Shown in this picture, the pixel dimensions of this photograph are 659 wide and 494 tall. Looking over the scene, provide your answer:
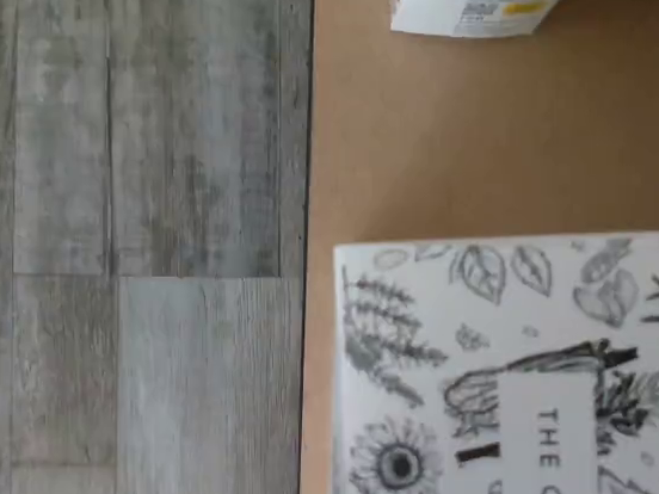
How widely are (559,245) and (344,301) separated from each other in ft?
0.115

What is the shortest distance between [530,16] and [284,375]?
8.04 inches

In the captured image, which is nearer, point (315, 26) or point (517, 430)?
point (517, 430)

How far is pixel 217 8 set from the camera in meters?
0.376

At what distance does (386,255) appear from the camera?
115 millimetres

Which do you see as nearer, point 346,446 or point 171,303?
point 346,446

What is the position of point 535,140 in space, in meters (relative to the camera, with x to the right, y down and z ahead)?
(0.085, -0.044, 0.298)

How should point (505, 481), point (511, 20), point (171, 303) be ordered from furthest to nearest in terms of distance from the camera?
point (171, 303), point (511, 20), point (505, 481)

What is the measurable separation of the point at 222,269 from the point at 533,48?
181 mm

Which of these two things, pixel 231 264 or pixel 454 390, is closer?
pixel 454 390

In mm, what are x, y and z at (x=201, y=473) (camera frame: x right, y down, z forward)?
(-66, 115, 365)

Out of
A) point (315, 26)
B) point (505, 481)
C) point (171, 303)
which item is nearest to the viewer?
point (505, 481)

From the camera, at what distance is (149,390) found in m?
0.367

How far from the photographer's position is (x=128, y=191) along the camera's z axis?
1.221ft

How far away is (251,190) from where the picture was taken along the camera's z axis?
14.66 inches

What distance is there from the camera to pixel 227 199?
1.221 ft

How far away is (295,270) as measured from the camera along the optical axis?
37.1 cm

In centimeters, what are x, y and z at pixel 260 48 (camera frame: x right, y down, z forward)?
(-3.5, -10.2, 37.6)

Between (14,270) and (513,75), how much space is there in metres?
0.259

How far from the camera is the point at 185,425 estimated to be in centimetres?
36.7

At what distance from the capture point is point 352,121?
0.299m

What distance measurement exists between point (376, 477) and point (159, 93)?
0.301 meters

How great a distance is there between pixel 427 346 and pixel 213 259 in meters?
0.269
